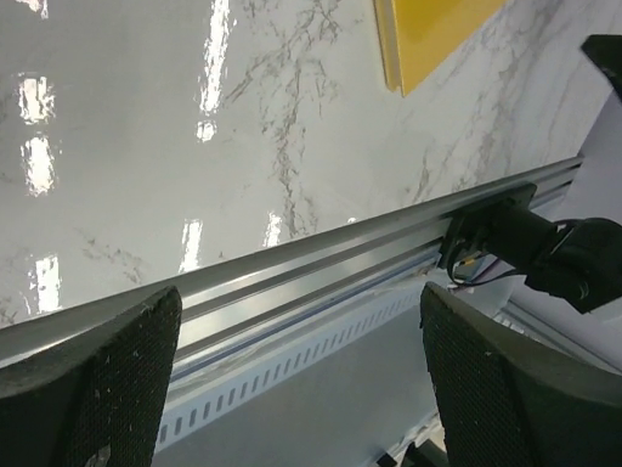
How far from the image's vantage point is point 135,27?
0.16m

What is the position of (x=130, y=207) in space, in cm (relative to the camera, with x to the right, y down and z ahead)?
(-7.7, -1.1, 20.2)

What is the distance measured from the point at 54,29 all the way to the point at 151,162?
63 mm

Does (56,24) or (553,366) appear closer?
(553,366)

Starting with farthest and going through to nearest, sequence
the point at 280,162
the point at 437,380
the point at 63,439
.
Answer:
the point at 280,162 > the point at 437,380 > the point at 63,439

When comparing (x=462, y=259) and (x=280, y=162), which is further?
(x=462, y=259)

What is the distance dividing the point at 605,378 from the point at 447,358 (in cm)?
4.4

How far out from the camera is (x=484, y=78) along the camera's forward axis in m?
0.37

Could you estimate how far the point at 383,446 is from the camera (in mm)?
769

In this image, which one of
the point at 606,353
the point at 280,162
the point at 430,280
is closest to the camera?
the point at 280,162

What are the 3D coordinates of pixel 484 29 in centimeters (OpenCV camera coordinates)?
(12.1, -14.3, 33.1)

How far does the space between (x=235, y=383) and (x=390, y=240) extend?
0.17m

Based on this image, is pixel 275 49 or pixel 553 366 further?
pixel 275 49

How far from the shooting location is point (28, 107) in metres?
0.15

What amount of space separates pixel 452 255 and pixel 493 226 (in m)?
0.07

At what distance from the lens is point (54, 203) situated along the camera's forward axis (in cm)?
17.6

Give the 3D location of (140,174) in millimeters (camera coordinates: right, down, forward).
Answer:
(-71, -25, 197)

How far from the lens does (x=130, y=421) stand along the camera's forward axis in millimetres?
103

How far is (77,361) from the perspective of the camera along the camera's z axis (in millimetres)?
85

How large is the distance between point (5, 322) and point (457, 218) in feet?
1.28

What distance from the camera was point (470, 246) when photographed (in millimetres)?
508

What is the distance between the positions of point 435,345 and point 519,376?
0.158 feet

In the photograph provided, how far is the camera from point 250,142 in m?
0.23
